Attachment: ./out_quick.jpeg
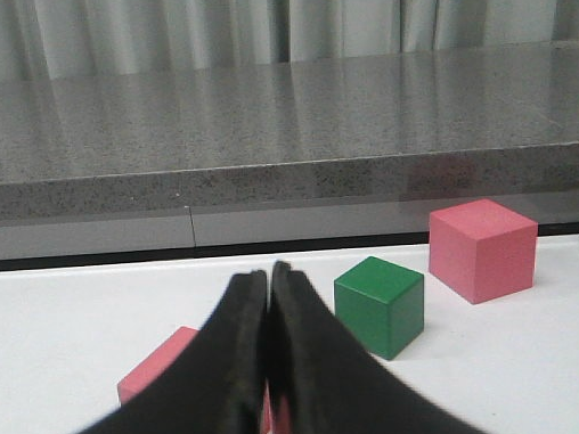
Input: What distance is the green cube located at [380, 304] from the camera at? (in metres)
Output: ~0.401 meters
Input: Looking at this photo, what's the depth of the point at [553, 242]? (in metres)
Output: ~0.557 meters
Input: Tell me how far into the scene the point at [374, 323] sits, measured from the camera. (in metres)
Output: ~0.412 meters
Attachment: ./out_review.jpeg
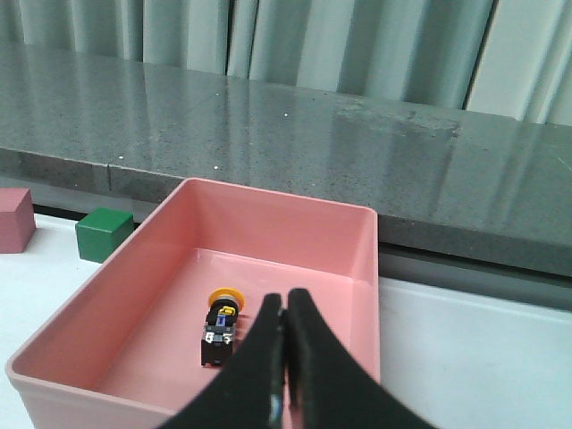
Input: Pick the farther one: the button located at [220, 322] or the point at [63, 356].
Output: The button located at [220, 322]
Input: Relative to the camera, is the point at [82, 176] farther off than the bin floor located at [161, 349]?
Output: Yes
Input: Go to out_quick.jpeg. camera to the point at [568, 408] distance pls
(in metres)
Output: ~0.368 meters
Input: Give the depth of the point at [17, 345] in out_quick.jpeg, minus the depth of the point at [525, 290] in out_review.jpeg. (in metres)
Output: -0.100 meters
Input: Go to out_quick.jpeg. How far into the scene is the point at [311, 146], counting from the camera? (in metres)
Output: ~0.574 meters
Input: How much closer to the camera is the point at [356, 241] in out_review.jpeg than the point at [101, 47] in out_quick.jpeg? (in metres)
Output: 0.576 meters
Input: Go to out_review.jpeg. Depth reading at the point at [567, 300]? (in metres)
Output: ~0.558 meters
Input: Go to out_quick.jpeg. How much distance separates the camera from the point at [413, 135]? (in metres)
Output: ~0.582 meters
